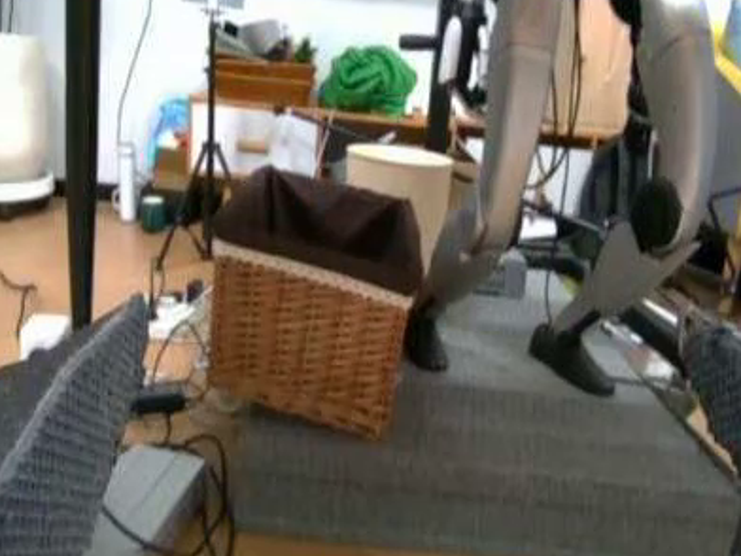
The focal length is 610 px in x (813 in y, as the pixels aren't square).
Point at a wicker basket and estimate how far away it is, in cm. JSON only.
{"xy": [307, 337], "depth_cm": 94.0}
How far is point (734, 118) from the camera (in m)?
2.023
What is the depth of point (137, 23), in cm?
249.3
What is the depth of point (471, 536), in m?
0.941
